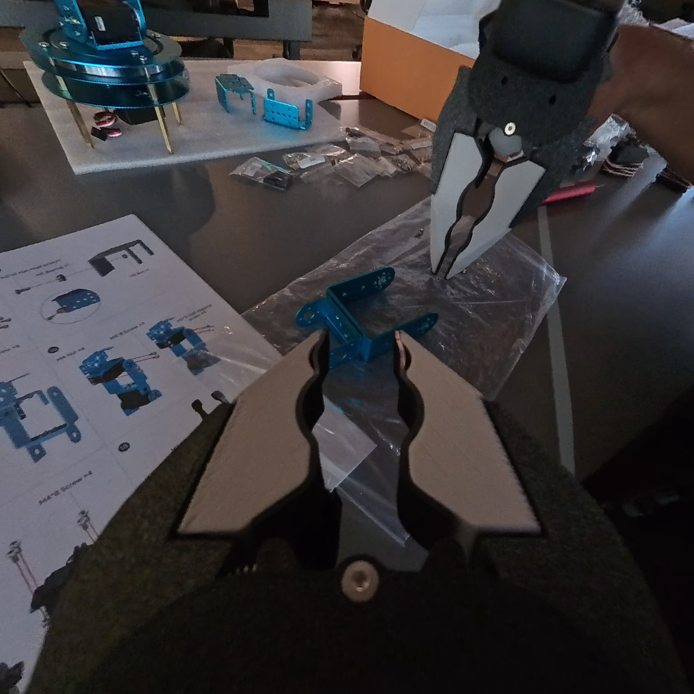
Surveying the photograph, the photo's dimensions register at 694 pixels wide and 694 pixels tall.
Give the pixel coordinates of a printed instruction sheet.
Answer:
(76, 355)

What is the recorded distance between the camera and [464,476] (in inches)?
2.73

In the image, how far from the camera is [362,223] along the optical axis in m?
0.338

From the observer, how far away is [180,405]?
20.1 centimetres

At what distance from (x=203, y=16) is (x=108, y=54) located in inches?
39.94

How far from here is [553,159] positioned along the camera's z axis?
8.41 inches

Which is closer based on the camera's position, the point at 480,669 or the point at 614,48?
the point at 480,669

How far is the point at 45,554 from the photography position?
150 millimetres

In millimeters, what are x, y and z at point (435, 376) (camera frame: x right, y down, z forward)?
(28, 10, 102)

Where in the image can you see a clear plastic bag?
(484, 320)

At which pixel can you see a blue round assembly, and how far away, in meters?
(106,63), 0.298 meters

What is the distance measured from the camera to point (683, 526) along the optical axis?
0.432 feet

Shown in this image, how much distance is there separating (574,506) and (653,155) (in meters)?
0.779

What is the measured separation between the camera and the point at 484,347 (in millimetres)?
252

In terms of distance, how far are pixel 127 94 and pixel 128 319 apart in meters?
0.227

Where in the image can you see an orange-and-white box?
(403,67)

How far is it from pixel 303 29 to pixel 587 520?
1509 mm

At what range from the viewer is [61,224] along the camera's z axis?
289mm

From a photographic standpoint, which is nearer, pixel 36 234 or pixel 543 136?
pixel 543 136

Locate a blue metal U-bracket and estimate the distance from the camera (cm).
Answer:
[347,324], 22.6 cm

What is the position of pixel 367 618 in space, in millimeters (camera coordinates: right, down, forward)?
(3, 39, 46)

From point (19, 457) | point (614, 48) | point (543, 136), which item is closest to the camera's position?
point (19, 457)
